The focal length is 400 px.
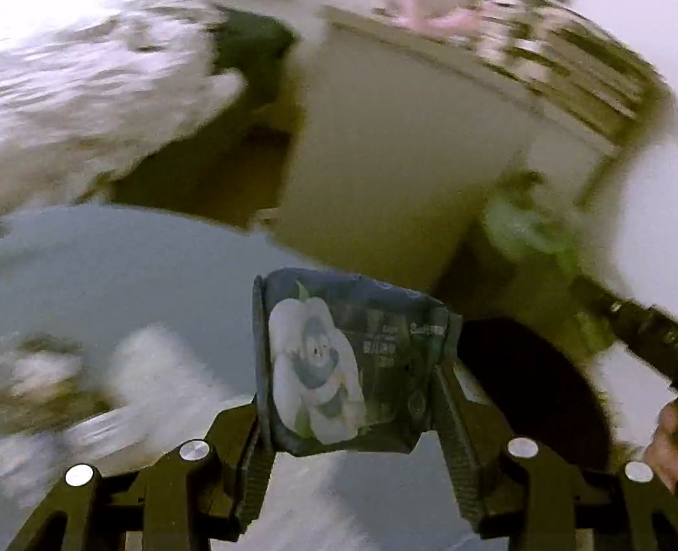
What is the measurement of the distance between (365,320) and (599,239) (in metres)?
0.71

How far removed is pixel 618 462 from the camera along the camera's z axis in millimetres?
439

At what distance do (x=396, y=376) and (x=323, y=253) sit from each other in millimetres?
686

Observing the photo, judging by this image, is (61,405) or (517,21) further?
(517,21)

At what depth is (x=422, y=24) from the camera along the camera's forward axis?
729 mm

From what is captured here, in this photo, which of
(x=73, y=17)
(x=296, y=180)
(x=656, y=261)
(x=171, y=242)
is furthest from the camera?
(x=73, y=17)

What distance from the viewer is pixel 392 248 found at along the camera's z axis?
761 millimetres

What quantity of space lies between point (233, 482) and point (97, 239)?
262mm

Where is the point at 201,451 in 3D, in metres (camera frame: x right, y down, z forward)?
(-0.029, 0.036, 0.074)

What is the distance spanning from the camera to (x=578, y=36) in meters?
0.48

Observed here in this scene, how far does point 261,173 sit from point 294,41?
1.827ft

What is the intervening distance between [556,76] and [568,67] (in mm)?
29

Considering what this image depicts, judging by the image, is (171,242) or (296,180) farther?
(296,180)

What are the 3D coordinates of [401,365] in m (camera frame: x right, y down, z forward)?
(0.016, 0.023, 0.100)

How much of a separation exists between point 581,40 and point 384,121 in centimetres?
37.4

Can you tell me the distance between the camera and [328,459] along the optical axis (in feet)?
0.69

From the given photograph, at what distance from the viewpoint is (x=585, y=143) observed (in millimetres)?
588

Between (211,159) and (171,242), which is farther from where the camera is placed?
(211,159)

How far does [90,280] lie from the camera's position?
0.774 feet

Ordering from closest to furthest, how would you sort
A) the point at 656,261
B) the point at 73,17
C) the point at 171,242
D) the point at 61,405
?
the point at 61,405 → the point at 171,242 → the point at 656,261 → the point at 73,17

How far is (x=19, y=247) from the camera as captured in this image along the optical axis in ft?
0.73

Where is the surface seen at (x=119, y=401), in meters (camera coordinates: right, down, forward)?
(-0.121, 0.069, 0.189)

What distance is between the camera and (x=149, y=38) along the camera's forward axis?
100.2 centimetres
